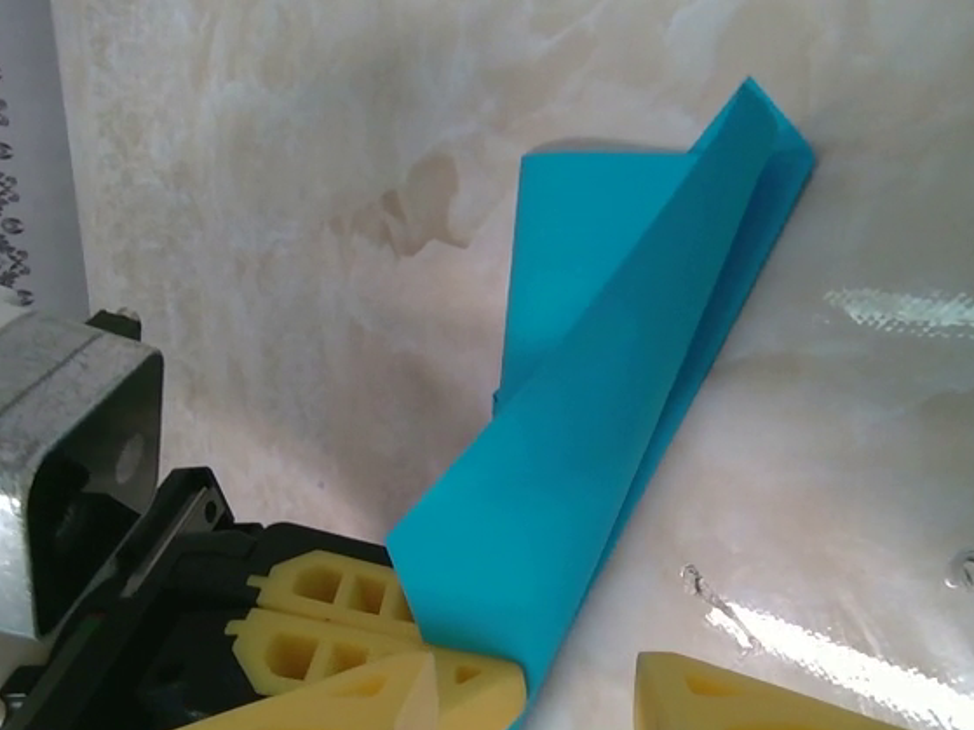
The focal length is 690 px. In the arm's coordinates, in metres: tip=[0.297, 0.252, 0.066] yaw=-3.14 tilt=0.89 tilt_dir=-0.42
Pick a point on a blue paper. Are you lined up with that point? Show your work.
Blue paper: at (647, 288)
Where the gripper would land, going straight down: (757, 584)
Offset right in the image ≈ -0.004 m
Offset up in the image ≈ 0.054 m
Image right, in the arm's axes = (cos(yaw), sin(yaw)) = (cos(-3.14), sin(-3.14)) = (-1.000, -0.002)
Image up, in the arm's axes = (-sin(yaw), cos(yaw)) = (0.002, -1.000)
Move = offset right · image right + offset up · image up = -0.004 · (-1.000, -0.002) + 0.054 · (0.002, -1.000) = (0.004, -0.054) m
Target = tip + move = (0.297, 0.252) + (0.004, -0.054) = (0.301, 0.198) m
Distance to move = √(0.004² + (-0.054)²) = 0.054 m
Lined up (within 0.02 m)? 0.054 ≥ 0.02, so no
